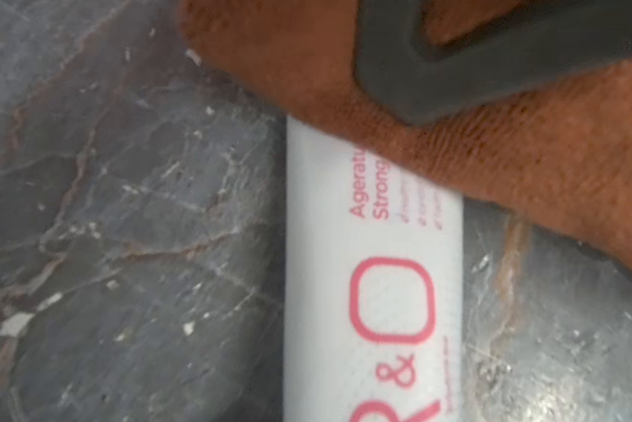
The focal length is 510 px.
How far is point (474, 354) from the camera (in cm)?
11.2
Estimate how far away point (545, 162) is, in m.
0.087
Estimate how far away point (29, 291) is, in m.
0.098
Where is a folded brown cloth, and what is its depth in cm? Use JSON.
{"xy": [621, 182], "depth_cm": 8.5}
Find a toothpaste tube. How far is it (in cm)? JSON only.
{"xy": [373, 357], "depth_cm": 8.1}
